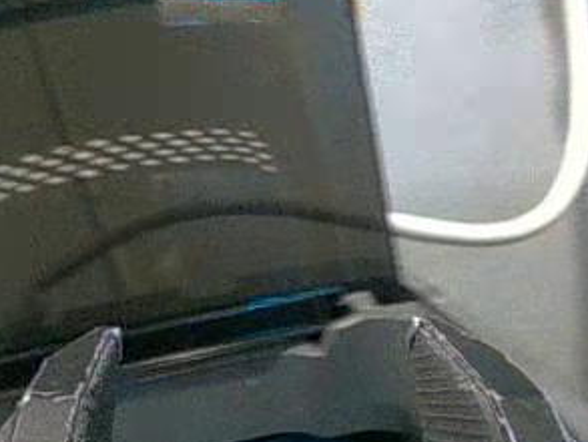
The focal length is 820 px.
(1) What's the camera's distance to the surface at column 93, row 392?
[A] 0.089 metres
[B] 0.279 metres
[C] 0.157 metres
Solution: [A]
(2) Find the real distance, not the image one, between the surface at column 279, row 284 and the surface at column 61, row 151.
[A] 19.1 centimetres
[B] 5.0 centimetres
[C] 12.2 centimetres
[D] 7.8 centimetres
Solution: [A]
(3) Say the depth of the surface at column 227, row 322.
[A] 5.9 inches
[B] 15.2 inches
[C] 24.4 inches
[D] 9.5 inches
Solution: [C]
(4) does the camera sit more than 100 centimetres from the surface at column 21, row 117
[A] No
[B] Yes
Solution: [A]
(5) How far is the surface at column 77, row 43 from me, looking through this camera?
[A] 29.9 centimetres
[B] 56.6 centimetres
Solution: [B]
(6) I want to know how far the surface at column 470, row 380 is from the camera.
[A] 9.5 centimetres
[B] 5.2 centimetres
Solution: [A]
